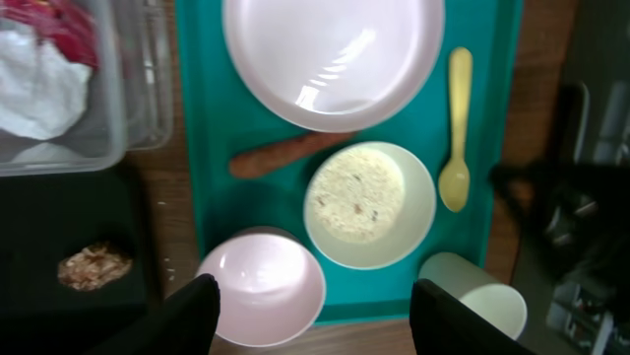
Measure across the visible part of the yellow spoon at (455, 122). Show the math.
Real size: about 16.0 cm
Opposite edges: (453, 211), (457, 48)
Size in pixels = sqrt((457 - 453)^2 + (211 - 48)^2) = 163 px
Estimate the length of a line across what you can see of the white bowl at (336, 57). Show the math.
Real size: about 17.5 cm
Opposite edges: (235, 66), (433, 66)
Size in pixels = 433 - 235 = 198 px
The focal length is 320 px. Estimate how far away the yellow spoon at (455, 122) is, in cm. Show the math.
Distance = focal length * real size / size in pixels = 320 * 16.0 / 163 = 31.4 cm
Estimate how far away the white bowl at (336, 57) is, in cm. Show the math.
Distance = focal length * real size / size in pixels = 320 * 17.5 / 198 = 28.3 cm
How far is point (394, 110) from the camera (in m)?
0.295
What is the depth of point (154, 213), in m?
0.314
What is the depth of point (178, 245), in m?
0.326
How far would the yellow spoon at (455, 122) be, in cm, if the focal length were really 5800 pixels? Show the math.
Distance = focal length * real size / size in pixels = 5800 * 16.0 / 163 = 569.3 cm
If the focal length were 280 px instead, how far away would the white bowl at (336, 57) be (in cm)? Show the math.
Distance = focal length * real size / size in pixels = 280 * 17.5 / 198 = 24.7 cm
